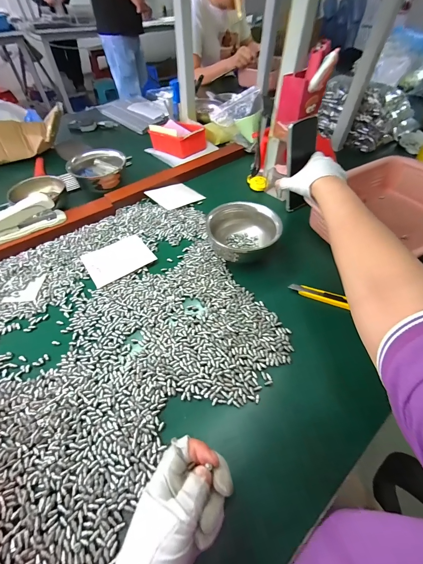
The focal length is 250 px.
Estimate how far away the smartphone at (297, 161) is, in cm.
49.6
